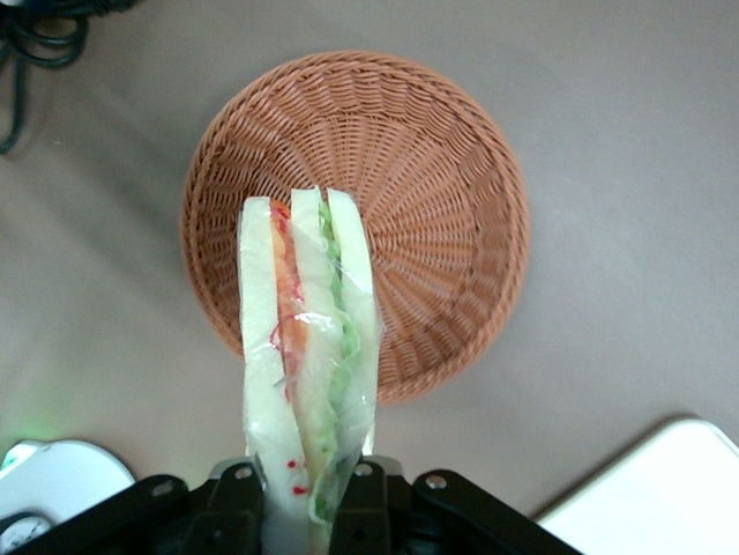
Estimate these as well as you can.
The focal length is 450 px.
Hey, which is nearer the camera, the point at (139, 160) or the point at (50, 460)?
Answer: point at (139, 160)
The sandwich located at (306, 346) or the basket located at (439, 208), which one's closer?
Answer: sandwich
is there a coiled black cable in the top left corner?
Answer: yes, there's a coiled black cable up in that corner.
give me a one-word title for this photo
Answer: handover
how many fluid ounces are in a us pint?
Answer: there are 16 us fluid ounces in a us pint.
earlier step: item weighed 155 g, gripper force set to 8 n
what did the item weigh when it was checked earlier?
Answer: 155 g
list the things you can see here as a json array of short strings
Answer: ["wrapped sandwich", "round wicker basket", "black gripper", "black cable", "white rounded object at bottom left", "white flat object at bottom right"]
